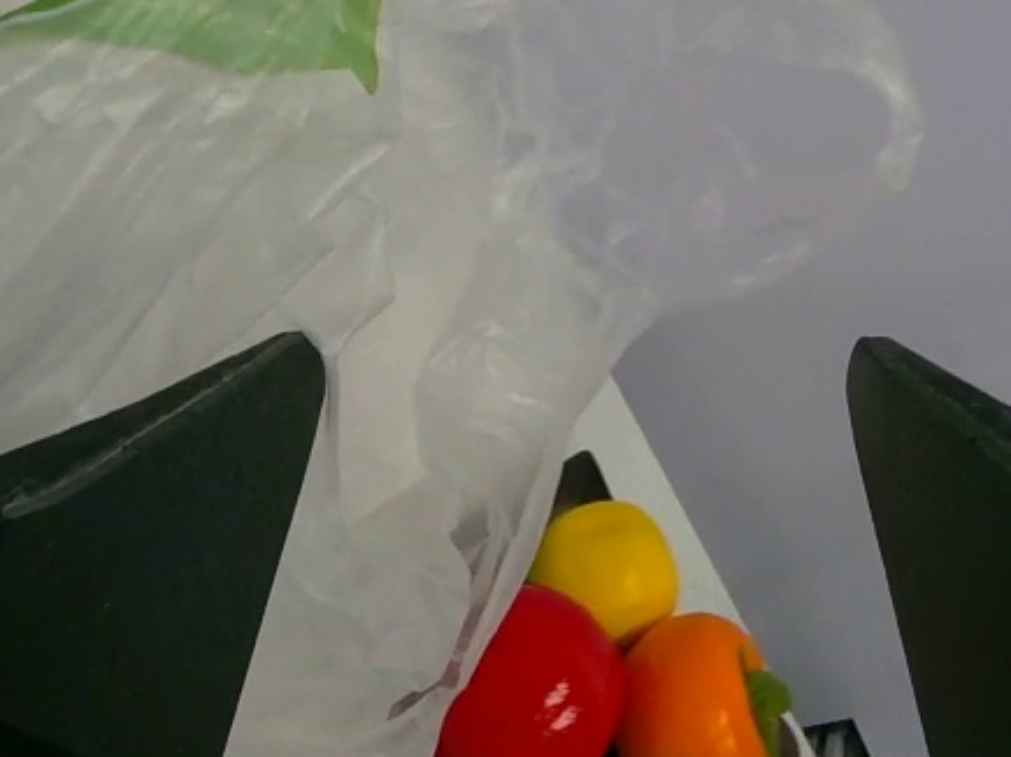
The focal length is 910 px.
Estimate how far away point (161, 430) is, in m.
0.100
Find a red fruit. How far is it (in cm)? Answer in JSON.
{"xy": [531, 723], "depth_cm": 32.2}
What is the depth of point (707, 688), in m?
0.356
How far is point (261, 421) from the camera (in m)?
0.127
